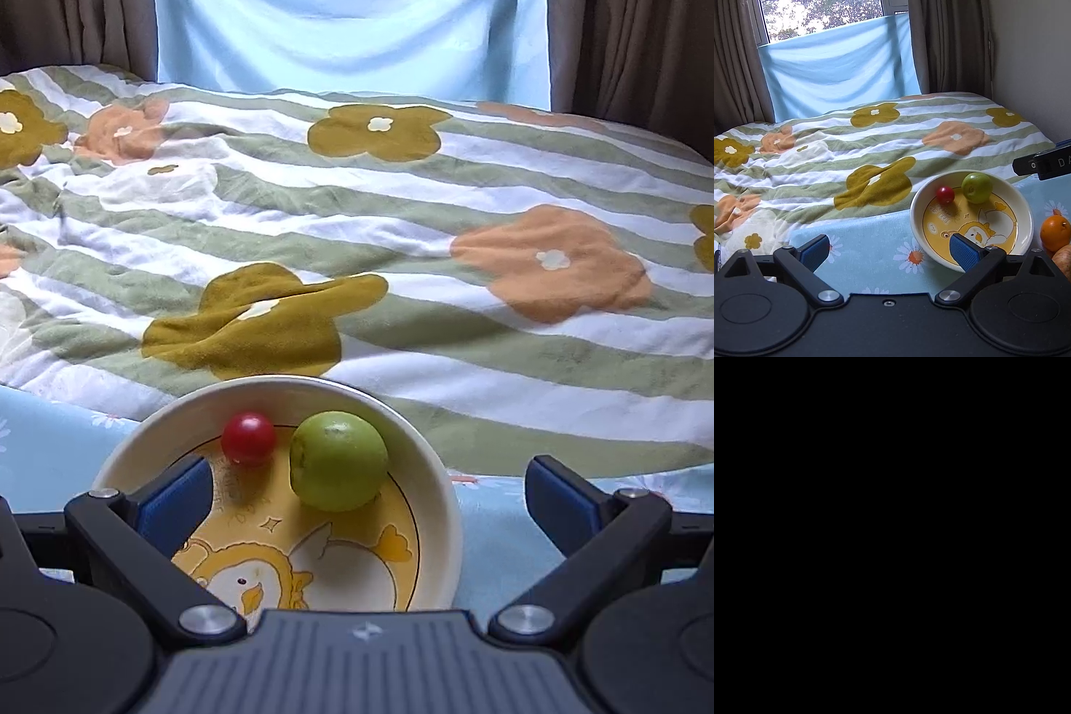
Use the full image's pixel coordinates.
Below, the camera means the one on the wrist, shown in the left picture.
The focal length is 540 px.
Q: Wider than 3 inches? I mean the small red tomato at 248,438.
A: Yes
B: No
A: B
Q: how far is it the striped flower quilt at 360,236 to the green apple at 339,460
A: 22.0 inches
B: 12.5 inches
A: A
